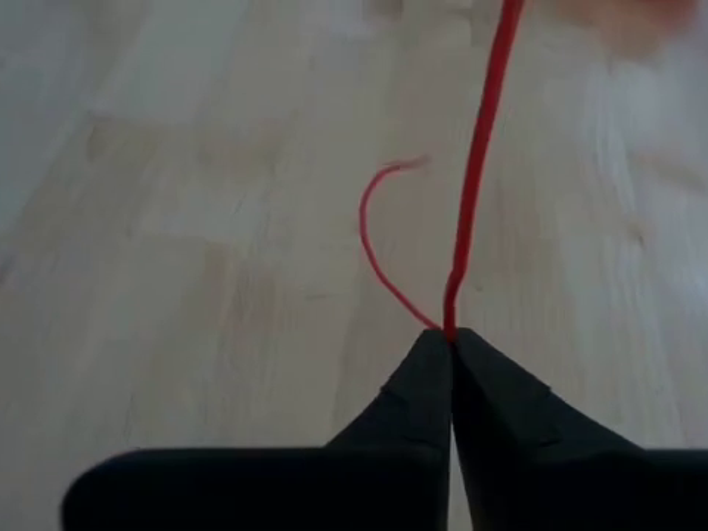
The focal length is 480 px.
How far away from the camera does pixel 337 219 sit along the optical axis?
20.4 centimetres

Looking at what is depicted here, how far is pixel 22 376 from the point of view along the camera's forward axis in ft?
0.53

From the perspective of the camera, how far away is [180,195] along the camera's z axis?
204 millimetres

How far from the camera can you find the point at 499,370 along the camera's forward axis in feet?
0.26

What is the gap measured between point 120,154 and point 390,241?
0.12 m

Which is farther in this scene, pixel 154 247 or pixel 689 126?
pixel 689 126

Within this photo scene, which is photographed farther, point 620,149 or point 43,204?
point 620,149

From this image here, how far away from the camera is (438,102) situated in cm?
24.9

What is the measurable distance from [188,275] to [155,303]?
15 mm

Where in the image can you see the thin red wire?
(477,162)

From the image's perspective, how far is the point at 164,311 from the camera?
177 mm

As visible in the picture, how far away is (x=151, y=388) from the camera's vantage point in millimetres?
163

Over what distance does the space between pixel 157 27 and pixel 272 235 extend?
145 millimetres

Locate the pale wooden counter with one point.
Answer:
(149,221)

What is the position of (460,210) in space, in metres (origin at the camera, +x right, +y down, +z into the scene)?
(0.048, -0.025, 0.211)

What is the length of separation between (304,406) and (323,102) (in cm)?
15.0

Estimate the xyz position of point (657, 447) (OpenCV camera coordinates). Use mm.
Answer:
(114, 69, 168)

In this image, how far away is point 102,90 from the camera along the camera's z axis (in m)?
0.23

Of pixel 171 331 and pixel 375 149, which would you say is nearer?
pixel 171 331
